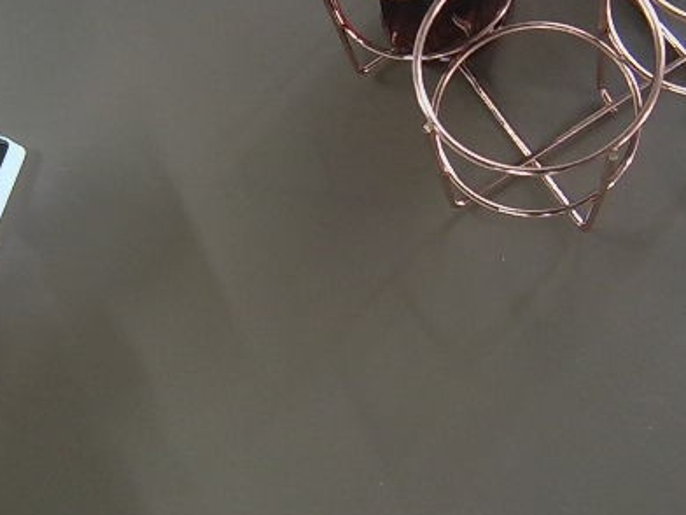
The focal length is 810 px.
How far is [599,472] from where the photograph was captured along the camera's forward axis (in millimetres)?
362

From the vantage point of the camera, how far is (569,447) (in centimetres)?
36.7

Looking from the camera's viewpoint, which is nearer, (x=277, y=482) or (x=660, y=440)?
(x=660, y=440)

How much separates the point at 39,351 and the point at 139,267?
0.069m

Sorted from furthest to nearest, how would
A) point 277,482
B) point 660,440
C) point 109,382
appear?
point 109,382 → point 277,482 → point 660,440

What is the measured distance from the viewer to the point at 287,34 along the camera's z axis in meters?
0.438

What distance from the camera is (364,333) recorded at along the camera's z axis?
39.6 cm

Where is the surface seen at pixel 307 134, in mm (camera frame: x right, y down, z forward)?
(-19, -65, 424)

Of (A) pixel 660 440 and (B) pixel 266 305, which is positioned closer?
(A) pixel 660 440

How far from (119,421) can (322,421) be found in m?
0.106

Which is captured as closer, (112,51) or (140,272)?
(140,272)

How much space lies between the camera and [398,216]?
1.329 feet

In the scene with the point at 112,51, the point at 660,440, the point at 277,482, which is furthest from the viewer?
the point at 112,51

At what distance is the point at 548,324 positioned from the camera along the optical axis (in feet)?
1.245

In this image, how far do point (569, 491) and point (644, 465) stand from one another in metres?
0.034

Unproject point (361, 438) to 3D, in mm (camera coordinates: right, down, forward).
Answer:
(9, 85, 386)

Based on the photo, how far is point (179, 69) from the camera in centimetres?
44.8

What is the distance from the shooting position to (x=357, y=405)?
39.0 cm

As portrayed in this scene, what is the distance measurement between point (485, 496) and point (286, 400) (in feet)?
0.339

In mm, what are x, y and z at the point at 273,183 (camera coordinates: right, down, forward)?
(-36, -39, 423)

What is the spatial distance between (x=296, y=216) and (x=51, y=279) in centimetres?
13.9

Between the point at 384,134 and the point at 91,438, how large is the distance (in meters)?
0.215

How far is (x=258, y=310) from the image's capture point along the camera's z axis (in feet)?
1.346
